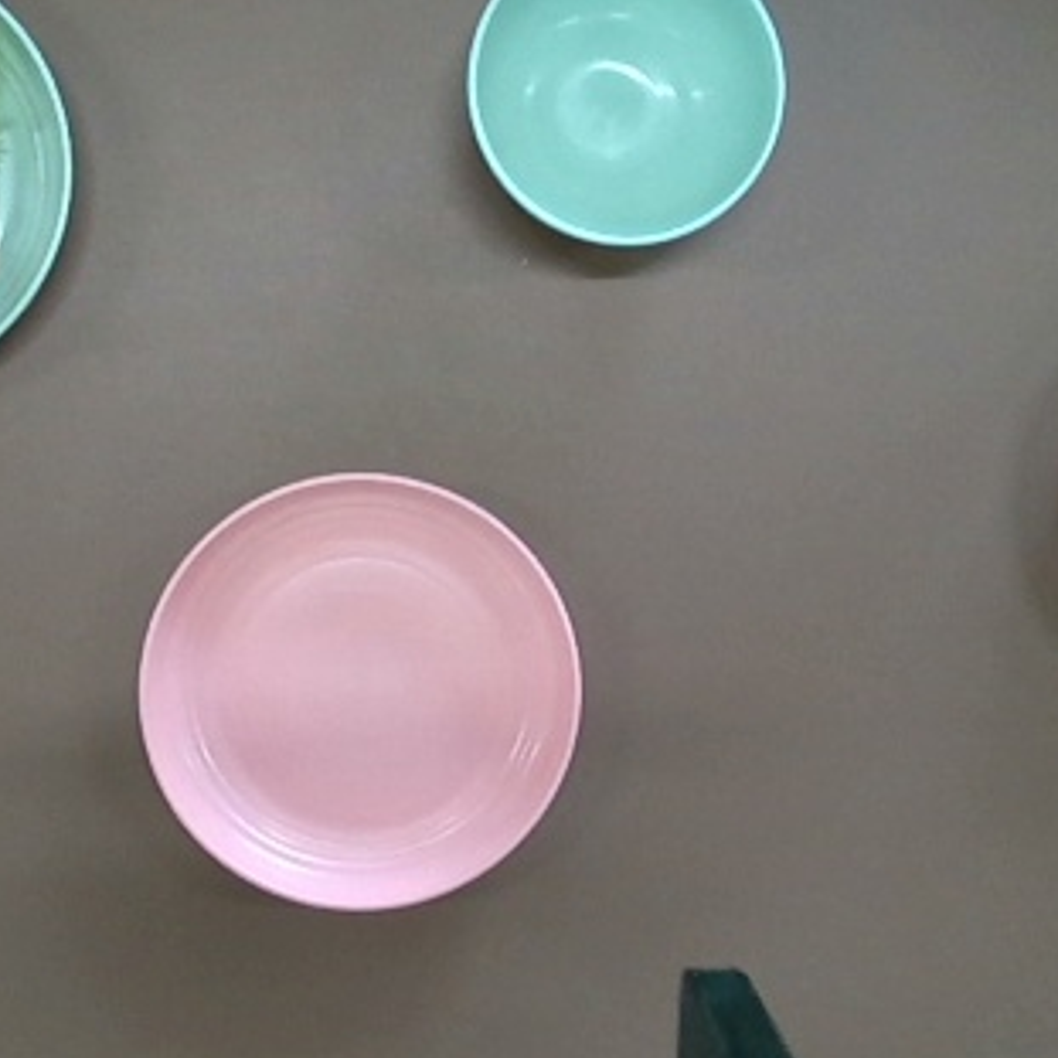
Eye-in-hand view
> If you ran np.flipud on the photo, which side would the pink plate @ (362, 654) appear on, left or right? Format: JSON
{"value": "left"}
> If the pink plate @ (362, 654) were dragged vertically to the bottom of the photo, would the bottom-left quarter contain it? Format: JSON
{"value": "yes"}
